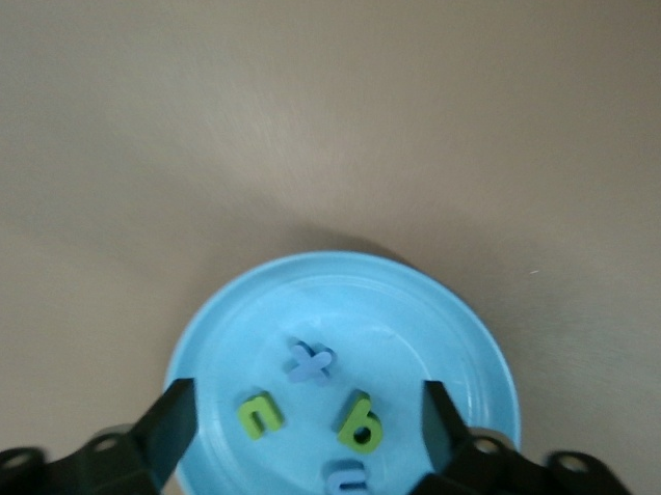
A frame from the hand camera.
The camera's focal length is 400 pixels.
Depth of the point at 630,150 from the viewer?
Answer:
The distance from the camera to the point at 630,150 is 22.1 cm.
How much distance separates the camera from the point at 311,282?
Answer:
The photo places the point at 311,282 at a depth of 23.0 cm.
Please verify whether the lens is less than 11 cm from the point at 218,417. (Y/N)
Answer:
N.
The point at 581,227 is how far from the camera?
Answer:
The point at 581,227 has a depth from the camera of 22.7 cm.
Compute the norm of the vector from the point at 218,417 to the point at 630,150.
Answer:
A string stretched from the point at 218,417 to the point at 630,150 would measure 28.7 cm.
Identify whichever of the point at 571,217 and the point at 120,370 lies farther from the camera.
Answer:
Of the point at 571,217 and the point at 120,370, the one farther from the camera is the point at 120,370.
